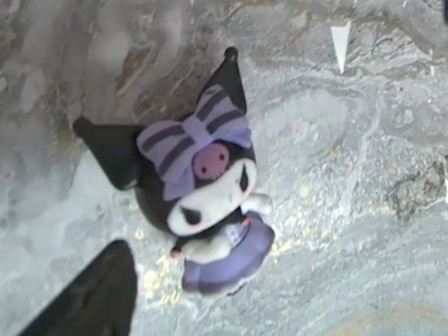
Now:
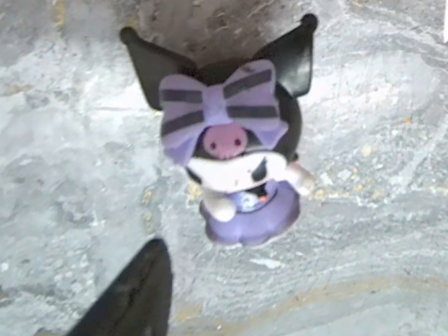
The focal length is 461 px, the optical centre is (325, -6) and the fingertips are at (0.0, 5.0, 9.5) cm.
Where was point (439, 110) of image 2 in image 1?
[355, 134]
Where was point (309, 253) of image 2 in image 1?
[279, 318]
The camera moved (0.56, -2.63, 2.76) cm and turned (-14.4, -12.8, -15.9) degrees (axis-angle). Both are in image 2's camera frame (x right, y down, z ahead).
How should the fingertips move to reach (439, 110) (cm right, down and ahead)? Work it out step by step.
In image 1: (355, 134)
Lens distortion: small
Corrected for the turn = (355, 134) rotated by (14.4, 12.8, 15.9) degrees = (433, 34)
Parallax in y = 34 - 110 = -76 px
Pixels from centre = 34 - (-6) = 40 px
Depth = (focal length · move down - pixels from centre · move ahead) / parallax = (461 · (-2.63) - 40 · 2.76) / (-76) = (-1212.43 - 110.4) / (-76) = -1322.83 / (-76) = 17.4 cm
Right of the camera ≈ 4.3 cm
Down from the camera ≈ 4.1 cm
Offset = (right, down, depth) - fingertips = (4.3, 4.1, 17.4) - (0.0, 5.0, 9.5) = (4.3, -0.9, 7.9) cm
Between the fingers? no
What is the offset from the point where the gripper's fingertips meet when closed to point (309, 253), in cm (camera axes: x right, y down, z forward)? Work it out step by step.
In image 1: (279, 318)
Lens distortion: small
Corrected for the turn = (279, 318) rotated by (14.4, 12.8, 15.9) degrees = (320, 158)
Parallax in y = 158 - 253 = -95 px
Pixels from centre = 158 - (-6) = 164 px
Depth = (focal length · move down - pixels from centre · move ahead) / parallax = (461 · (-2.63) - 164 · 2.76) / (-95) = (-1212.43 - 452.64) / (-95) = -1665.07 / (-95) = 17.5 cm
Right of the camera ≈ -0.6 cm
Down from the camera ≈ 9.2 cm
Offset = (right, down, depth) - fingertips = (-0.6, 9.2, 17.5) - (0.0, 5.0, 9.5) = (-0.6, 4.2, 8.0) cm
Between the fingers? no
